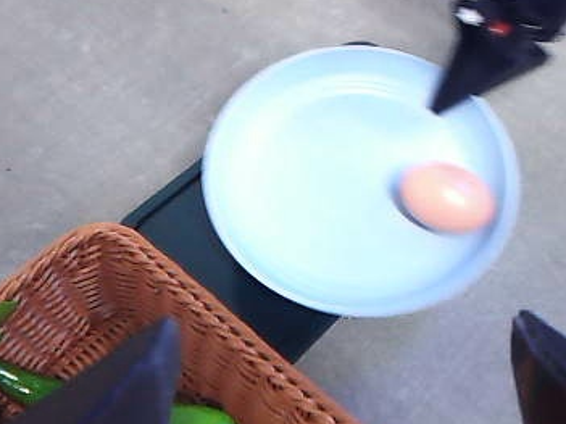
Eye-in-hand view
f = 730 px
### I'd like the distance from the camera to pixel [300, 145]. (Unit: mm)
Roughly 549 millimetres from the viewpoint.

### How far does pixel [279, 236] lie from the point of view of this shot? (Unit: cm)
It's roughly 51.0 centimetres from the lens.

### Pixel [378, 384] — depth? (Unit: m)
Roughly 0.474 metres from the viewpoint.

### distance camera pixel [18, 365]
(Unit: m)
About 0.475 metres from the camera.

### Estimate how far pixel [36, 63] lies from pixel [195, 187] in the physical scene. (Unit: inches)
Estimated: 8.1 inches.

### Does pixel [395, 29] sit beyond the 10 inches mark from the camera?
Yes.

